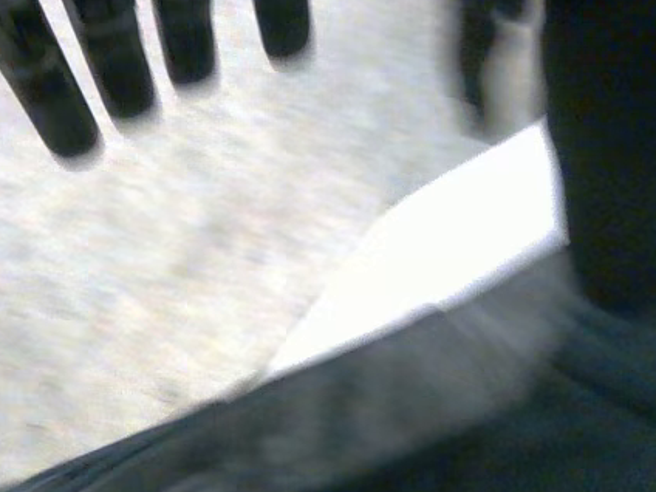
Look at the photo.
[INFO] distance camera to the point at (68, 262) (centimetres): 62
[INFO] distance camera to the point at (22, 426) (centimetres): 54
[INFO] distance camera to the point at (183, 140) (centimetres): 75
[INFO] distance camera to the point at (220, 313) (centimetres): 70
